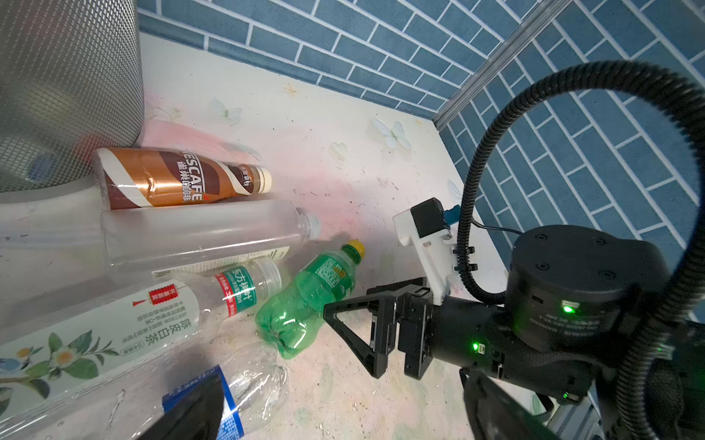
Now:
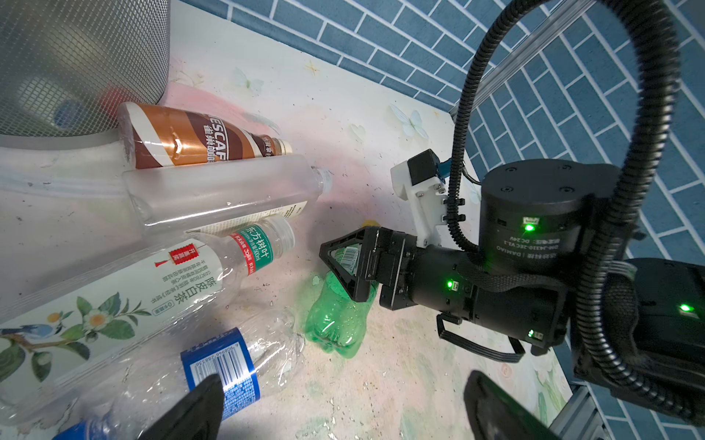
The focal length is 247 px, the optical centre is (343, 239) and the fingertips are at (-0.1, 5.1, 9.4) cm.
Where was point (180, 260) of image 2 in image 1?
[159, 300]
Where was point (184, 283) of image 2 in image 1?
[158, 324]
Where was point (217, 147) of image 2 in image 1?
[192, 181]
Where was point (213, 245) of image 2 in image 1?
[194, 286]
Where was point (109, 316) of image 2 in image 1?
[77, 354]
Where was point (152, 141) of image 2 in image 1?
[126, 184]
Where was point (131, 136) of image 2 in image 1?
[103, 181]
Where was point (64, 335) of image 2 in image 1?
[28, 371]
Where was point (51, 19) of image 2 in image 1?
[19, 79]
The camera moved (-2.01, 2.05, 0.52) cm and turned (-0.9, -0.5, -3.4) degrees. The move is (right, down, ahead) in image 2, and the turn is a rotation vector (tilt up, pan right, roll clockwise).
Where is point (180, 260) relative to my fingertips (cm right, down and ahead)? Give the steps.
Same point in image 1: (159, 300)
Lens distortion: small, but non-square pixels can throw off triangulation
Estimated depth ≈ 18.6 cm
Right of the camera ≈ -12.2 cm
Down from the camera ≈ 1.4 cm
Offset = (right, down, depth) − fingertips = (-12.2, 1.4, 18.6) − (-0.1, 5.1, 9.4) = (-12.1, -3.7, 9.2) cm
Between the fingers? no
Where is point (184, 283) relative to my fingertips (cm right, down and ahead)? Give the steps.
Same point in image 1: (158, 324)
Lens distortion: small, but non-square pixels can throw off triangulation
Estimated depth ≈ 18.2 cm
Right of the camera ≈ -11.7 cm
Down from the camera ≈ 2.9 cm
Offset = (right, down, depth) − fingertips = (-11.7, 2.9, 18.2) − (-0.1, 5.1, 9.4) = (-11.6, -2.2, 8.8) cm
Between the fingers? no
